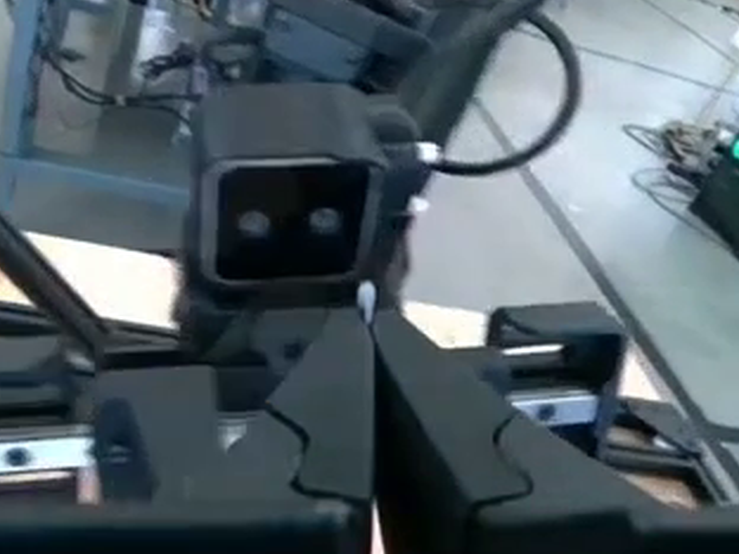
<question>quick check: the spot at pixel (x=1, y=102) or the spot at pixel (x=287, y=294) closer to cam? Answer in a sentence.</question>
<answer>When the spot at pixel (x=1, y=102) and the spot at pixel (x=287, y=294) are compared by distance to the camera, the closer is the spot at pixel (x=287, y=294).</answer>
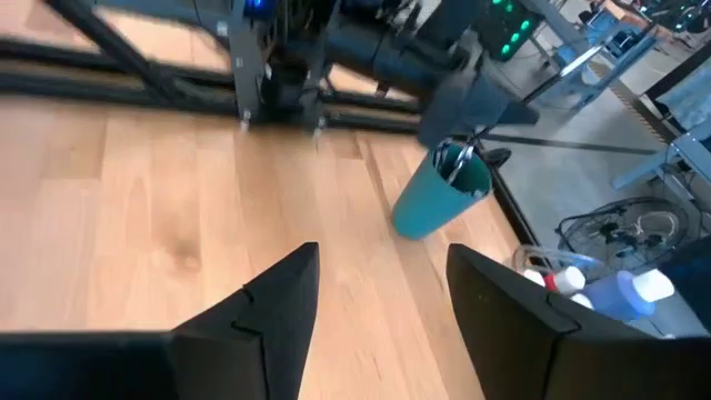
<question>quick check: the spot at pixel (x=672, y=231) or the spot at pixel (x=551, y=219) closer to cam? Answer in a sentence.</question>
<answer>When the spot at pixel (x=672, y=231) and the spot at pixel (x=551, y=219) are compared by distance to the camera, the closer is the spot at pixel (x=672, y=231).</answer>
